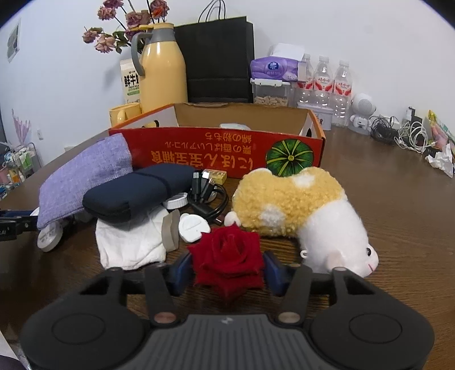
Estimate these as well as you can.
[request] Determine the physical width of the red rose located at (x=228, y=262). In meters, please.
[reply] Something like 0.041 m.
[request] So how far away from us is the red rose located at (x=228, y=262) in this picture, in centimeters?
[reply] 11.9 cm from the camera.
